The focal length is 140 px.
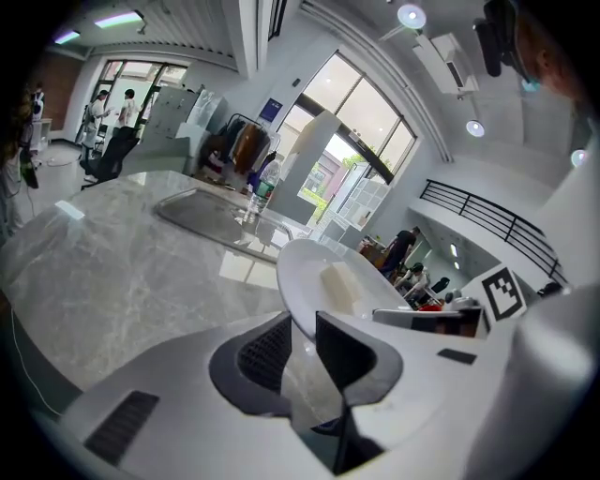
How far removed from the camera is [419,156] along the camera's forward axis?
3.310 m

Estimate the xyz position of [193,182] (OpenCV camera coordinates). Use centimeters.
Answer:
(-40.8, -21.7, 43.3)

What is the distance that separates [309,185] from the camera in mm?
3704

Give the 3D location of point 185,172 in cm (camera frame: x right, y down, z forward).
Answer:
(-196.7, -114.6, 183.8)

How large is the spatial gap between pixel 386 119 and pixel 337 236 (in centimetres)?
373.3

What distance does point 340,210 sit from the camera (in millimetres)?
3653

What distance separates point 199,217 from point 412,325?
16.87 inches

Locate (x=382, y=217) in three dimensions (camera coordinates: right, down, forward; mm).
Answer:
(2554, -693, 4070)

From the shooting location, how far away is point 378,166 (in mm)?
3490

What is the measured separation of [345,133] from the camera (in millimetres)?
2916

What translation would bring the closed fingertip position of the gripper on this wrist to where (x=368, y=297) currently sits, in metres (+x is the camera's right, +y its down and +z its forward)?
(0.213, 0.138, 0.311)

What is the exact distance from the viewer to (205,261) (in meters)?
0.205

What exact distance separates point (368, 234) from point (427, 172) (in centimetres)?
312.3

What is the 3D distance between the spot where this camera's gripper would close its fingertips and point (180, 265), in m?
0.196

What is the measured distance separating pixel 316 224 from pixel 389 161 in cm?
301.1

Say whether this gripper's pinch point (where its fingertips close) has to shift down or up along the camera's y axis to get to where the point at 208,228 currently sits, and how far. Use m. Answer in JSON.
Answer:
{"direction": "up", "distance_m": 0.079}

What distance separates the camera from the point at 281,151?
2915 mm

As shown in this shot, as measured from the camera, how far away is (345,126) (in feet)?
9.264

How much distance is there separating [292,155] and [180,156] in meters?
1.911

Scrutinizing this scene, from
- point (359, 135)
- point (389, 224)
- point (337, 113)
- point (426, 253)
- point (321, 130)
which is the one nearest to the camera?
point (321, 130)

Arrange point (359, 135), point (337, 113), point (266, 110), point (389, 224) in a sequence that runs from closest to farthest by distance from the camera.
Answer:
point (266, 110), point (337, 113), point (359, 135), point (389, 224)

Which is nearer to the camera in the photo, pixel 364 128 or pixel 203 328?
pixel 203 328

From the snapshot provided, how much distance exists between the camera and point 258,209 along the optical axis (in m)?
0.498

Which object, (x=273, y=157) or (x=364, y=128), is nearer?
(x=273, y=157)

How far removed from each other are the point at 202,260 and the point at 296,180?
1718 millimetres

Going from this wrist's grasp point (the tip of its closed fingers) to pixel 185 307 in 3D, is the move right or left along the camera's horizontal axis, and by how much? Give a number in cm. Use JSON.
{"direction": "left", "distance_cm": 14.6}
